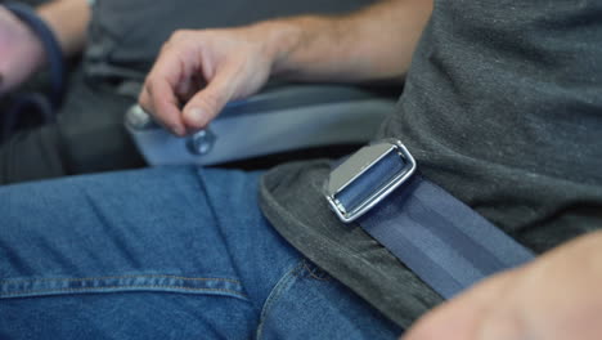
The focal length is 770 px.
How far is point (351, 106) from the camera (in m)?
0.67
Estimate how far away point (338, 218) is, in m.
0.51
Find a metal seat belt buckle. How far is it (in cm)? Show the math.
Location: (368, 178)
Opposite edges: (331, 206), (405, 148)
Span in pixels = sqrt((405 - 331)^2 + (206 - 148)^2) = 94 px
Physical span: about 6.2 cm
Depth = focal length * physical span / span in pixels = 770 * 6.2 / 94 = 50.8 cm
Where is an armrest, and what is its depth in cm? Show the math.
Location: (268, 124)
Opposite edges: (136, 144), (394, 106)
Span in pixels = sqrt((394 - 136)^2 + (144 - 106)^2) = 261 px
Physical span: about 21.9 cm
Depth = focal length * physical span / span in pixels = 770 * 21.9 / 261 = 64.6 cm
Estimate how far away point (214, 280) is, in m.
0.53
